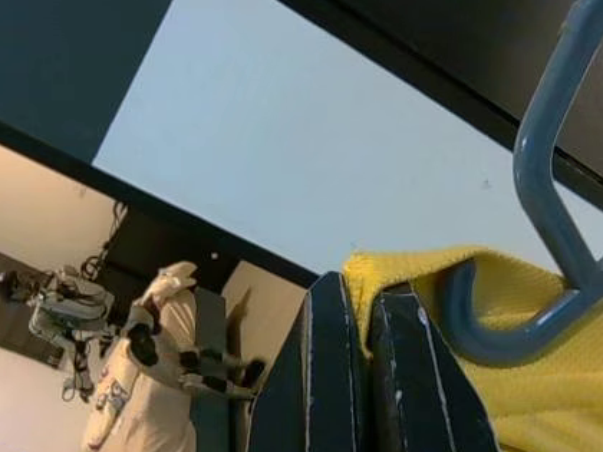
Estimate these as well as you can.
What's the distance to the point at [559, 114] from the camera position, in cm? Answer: 10.6 cm
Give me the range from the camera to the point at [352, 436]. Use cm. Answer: 7.1 cm
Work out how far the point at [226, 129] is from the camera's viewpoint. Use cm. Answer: 90.6 cm
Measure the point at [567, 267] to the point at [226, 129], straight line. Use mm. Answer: 823 mm
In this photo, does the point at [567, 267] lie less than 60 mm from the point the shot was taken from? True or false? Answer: false
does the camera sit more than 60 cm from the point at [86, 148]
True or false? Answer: true
